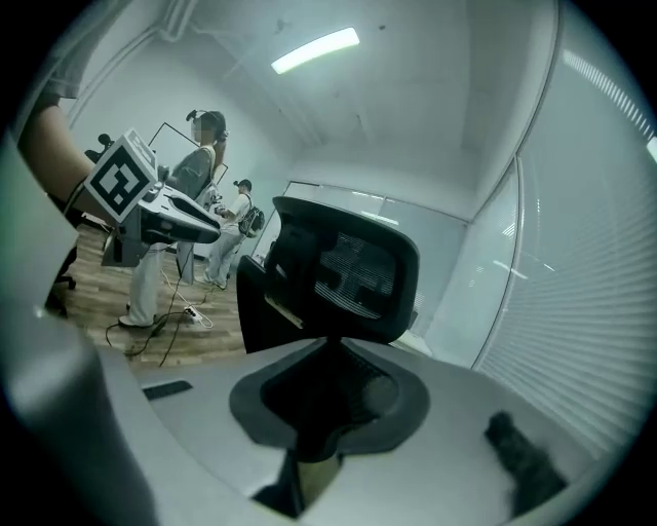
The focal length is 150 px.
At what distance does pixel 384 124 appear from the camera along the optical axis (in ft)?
7.247

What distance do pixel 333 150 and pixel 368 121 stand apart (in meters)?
0.983

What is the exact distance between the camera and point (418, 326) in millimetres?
1683

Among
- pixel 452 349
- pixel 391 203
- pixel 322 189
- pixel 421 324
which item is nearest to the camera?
pixel 452 349

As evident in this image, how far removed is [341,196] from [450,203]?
5.680ft

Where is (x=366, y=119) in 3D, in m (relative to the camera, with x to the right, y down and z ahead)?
(0.669, -2.622, 2.215)

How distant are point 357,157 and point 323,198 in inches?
42.35

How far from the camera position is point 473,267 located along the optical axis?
3.824ft

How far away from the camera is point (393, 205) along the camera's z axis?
217.0 cm

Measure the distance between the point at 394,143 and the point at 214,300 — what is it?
3972mm

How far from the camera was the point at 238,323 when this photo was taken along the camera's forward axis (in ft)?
5.371

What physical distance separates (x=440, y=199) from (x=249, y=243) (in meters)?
3.667

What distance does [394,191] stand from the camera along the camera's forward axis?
2.197 metres

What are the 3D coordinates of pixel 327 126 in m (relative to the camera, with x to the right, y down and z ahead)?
(-0.055, -2.946, 2.741)

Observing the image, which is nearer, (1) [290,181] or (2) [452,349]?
(2) [452,349]

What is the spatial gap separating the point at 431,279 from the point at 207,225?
84.57 inches

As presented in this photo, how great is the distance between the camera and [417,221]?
6.479 feet

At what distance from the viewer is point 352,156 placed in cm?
271.9

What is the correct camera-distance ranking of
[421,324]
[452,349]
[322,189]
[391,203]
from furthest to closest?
[322,189], [391,203], [421,324], [452,349]

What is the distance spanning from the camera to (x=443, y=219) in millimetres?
1818

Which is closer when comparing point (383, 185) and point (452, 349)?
point (452, 349)

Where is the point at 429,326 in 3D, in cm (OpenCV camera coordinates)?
(120.4, 77.4, 162.6)
